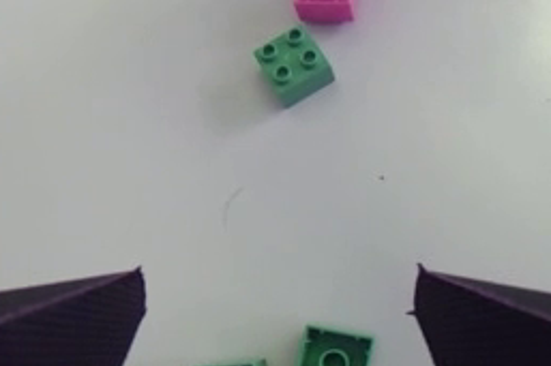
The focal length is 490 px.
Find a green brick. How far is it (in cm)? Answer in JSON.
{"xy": [294, 65], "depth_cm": 24.9}
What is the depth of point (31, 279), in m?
0.274
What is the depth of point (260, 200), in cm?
25.1
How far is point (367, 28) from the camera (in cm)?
26.4
